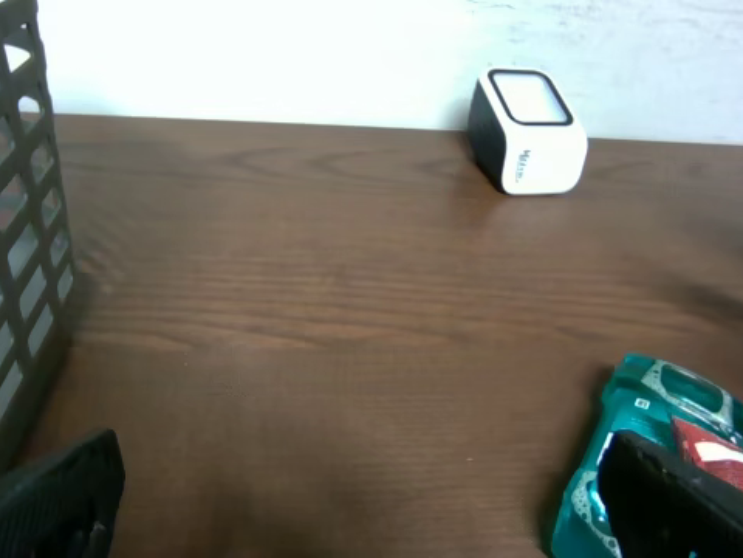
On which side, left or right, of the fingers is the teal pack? right
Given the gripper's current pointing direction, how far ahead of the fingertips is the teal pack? Estimated 13.5 cm.
